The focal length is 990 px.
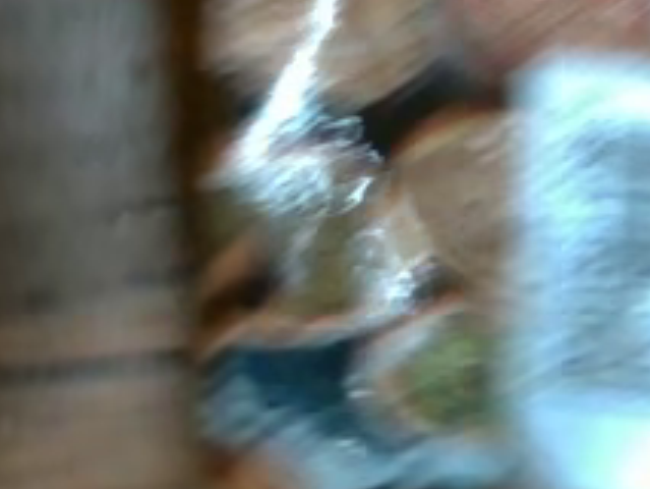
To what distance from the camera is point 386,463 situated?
98mm

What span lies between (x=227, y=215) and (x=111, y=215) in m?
0.01

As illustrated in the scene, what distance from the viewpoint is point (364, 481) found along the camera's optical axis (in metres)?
0.10

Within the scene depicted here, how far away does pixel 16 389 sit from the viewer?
0.305ft

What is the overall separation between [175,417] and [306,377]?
1.3 cm

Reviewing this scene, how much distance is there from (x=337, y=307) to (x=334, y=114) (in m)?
0.02

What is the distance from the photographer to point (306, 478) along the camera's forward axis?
0.10 metres

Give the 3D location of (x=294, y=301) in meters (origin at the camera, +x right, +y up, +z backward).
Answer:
(-0.003, -0.005, -0.097)

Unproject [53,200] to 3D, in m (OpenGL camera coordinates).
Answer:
(-0.024, 0.004, -0.093)

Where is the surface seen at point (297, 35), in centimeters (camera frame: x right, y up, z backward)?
(-0.2, 2.0, -9.6)

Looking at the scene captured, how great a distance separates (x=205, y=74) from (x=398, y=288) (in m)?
0.03

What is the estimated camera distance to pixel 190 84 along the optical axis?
0.317ft

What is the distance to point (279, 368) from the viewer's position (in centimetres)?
9.7

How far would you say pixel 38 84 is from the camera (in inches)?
3.62

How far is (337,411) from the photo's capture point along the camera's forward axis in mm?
97

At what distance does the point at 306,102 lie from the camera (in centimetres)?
9.6
